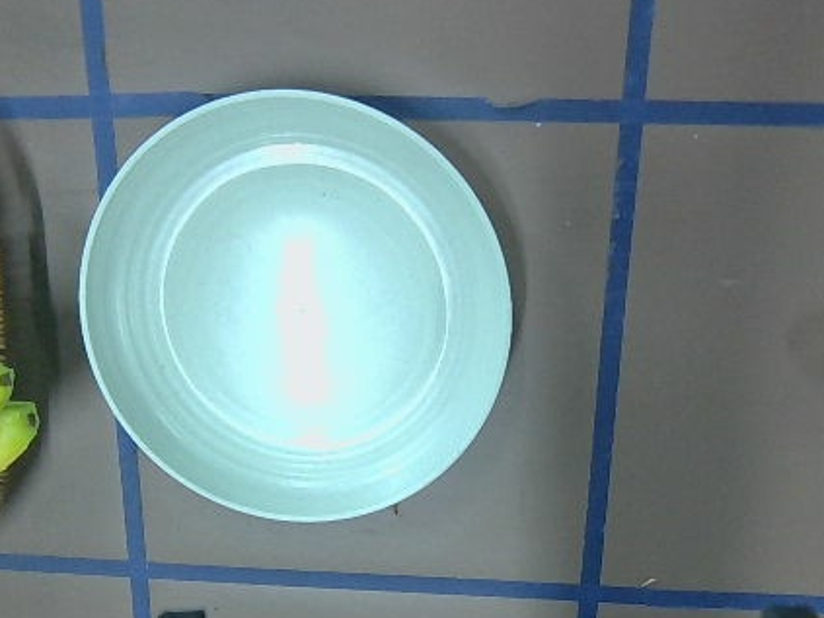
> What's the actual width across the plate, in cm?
about 19.5 centimetres
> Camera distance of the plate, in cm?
about 43.1 centimetres
